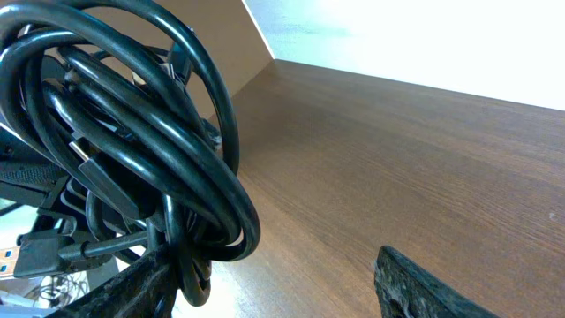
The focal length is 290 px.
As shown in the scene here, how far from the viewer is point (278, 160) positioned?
2.355 ft

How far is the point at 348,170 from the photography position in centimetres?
60.0

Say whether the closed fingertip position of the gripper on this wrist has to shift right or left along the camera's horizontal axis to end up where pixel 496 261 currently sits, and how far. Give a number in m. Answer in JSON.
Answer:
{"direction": "right", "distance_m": 0.295}

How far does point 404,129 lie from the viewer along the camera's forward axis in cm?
60.2

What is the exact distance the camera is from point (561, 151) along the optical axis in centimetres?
43.9

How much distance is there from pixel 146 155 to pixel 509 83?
2.077ft

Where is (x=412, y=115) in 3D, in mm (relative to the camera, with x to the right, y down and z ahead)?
(286, -92, 617)

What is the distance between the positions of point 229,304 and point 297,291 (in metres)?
0.135

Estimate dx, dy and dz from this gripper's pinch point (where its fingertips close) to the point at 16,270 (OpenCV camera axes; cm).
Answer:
(-22.3, 6.1, 14.6)

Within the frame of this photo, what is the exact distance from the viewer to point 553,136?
1.500 ft

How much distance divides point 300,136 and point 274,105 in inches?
7.72

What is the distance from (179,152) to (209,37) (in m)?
0.954

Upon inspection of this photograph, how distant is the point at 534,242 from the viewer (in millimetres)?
382

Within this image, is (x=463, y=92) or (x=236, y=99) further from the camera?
(x=236, y=99)

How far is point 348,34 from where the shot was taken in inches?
28.17

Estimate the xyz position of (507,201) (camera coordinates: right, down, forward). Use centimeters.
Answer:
(34.2, 6.6, 42.7)

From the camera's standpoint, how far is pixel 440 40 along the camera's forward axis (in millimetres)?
545

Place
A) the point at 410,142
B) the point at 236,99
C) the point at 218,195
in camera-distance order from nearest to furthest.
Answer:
the point at 218,195 → the point at 410,142 → the point at 236,99

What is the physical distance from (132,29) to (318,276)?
800 mm

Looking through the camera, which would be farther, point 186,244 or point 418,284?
point 186,244

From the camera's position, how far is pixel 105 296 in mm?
60

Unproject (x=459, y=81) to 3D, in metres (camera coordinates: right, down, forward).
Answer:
(0.368, -0.156, 0.583)

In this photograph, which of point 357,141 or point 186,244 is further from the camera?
point 357,141

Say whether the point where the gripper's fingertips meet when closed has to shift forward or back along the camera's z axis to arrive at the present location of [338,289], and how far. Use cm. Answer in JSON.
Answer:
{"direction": "forward", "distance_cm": 36.2}

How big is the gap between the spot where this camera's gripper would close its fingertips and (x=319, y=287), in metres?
0.423

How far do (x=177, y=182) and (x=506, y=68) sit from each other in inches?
24.12

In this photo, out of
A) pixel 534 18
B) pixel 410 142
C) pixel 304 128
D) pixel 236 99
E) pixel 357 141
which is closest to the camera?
pixel 534 18
